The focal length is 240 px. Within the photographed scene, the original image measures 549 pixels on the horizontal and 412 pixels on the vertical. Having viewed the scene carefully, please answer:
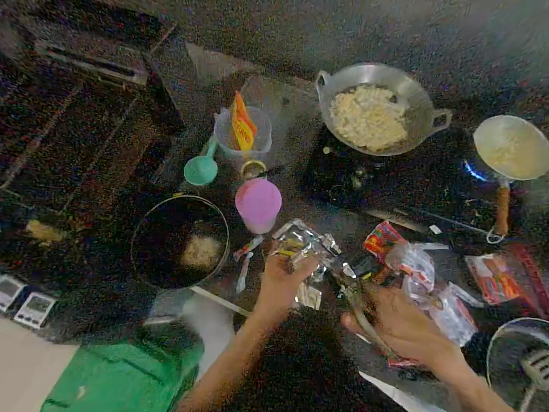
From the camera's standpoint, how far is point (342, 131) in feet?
2.14

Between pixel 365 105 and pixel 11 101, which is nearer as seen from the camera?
pixel 11 101

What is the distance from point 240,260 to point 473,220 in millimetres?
642

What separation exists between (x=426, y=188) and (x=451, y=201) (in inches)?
2.79

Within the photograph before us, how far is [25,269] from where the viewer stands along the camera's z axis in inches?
22.66

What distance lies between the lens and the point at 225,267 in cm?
69.3

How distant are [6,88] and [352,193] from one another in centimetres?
78.6

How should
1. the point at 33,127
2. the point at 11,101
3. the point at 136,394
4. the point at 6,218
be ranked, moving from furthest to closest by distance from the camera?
the point at 136,394 → the point at 6,218 → the point at 33,127 → the point at 11,101

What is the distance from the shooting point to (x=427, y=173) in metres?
0.68

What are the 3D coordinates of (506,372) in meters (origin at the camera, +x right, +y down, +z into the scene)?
(0.589, 0.421, 0.617)

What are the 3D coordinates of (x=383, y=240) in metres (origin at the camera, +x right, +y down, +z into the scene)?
(0.315, 0.100, 0.704)

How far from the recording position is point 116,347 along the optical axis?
81.2 cm

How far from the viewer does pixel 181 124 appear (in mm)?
709

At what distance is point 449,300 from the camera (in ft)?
2.09

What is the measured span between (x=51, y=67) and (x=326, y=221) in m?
0.72

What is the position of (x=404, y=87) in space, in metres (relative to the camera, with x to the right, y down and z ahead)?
(0.360, -0.328, 0.673)

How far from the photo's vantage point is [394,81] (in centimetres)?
67.9

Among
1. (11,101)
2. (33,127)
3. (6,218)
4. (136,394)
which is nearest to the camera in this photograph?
(11,101)

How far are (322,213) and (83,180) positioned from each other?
0.66 m

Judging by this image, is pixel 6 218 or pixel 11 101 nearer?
pixel 11 101

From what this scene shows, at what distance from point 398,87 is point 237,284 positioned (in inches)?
27.87

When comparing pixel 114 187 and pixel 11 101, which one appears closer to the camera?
pixel 11 101

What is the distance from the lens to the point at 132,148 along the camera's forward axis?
667 mm
